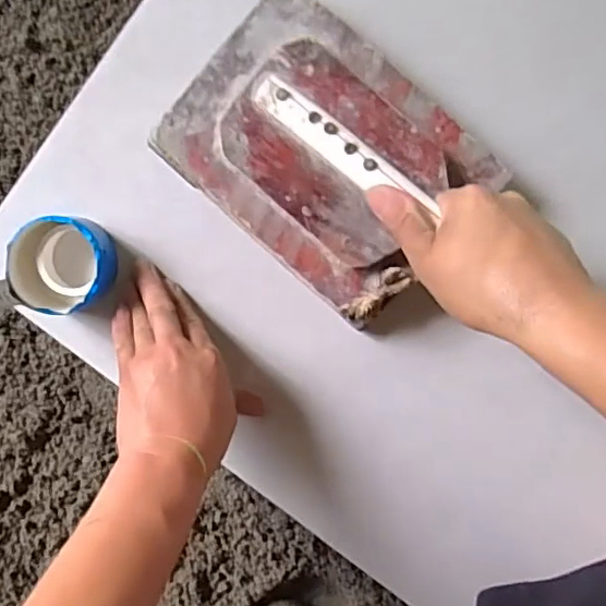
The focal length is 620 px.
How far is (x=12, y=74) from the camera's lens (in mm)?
471

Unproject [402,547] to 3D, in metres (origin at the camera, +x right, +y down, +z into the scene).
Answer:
(0.082, 0.204, 0.533)

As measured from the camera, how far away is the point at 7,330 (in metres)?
0.493

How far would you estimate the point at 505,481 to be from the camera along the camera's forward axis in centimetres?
53.9

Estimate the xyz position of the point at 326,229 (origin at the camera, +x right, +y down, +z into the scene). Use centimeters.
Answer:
(1.6, -5.2, 43.4)

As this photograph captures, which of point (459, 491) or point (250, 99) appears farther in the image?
point (459, 491)

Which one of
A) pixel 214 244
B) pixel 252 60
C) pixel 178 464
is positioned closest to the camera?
pixel 178 464

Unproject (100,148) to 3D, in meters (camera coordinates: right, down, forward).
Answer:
(-0.162, -0.123, 0.474)

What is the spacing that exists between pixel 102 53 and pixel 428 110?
258mm

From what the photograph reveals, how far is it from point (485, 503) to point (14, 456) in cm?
39.9

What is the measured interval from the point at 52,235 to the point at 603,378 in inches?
15.18

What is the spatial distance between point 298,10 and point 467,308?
0.240m

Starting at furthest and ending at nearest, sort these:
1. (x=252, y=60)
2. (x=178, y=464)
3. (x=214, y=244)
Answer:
1. (x=214, y=244)
2. (x=252, y=60)
3. (x=178, y=464)

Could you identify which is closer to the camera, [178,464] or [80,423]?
[178,464]

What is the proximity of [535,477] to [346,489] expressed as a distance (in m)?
0.159

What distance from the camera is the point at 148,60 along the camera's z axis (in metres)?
0.465

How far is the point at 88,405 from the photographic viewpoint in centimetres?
50.6

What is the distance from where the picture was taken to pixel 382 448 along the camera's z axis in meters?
0.520

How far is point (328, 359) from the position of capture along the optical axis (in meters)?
0.497

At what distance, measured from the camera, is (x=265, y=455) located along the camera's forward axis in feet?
1.655

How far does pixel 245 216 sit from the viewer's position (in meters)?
0.449

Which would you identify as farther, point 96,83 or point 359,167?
point 96,83

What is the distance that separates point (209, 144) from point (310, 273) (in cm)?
11.9
